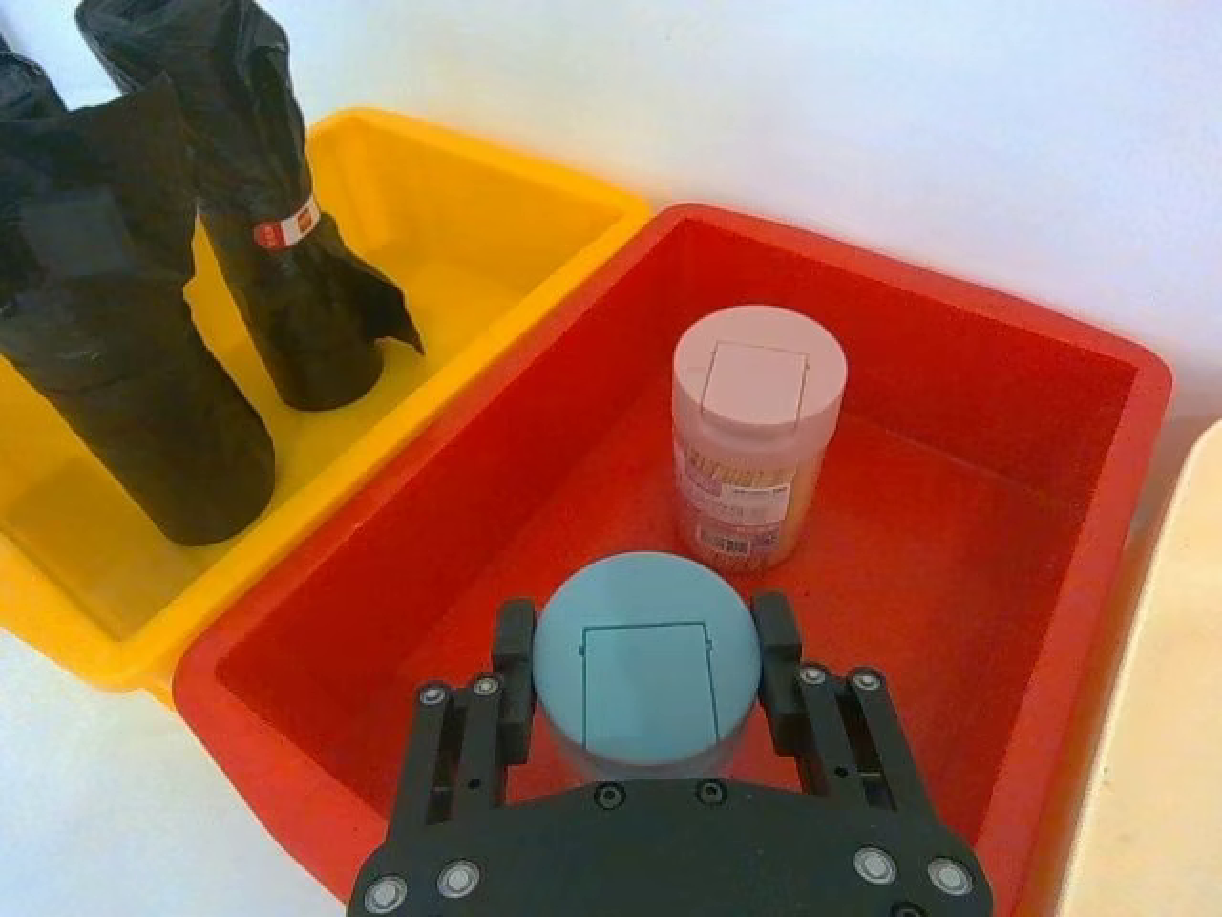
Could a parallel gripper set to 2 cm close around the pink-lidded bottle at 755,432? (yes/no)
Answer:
no
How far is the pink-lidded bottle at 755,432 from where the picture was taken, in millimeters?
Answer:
About 204 mm from the camera.
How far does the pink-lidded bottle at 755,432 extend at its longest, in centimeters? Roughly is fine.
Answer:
Roughly 9 cm at its longest.
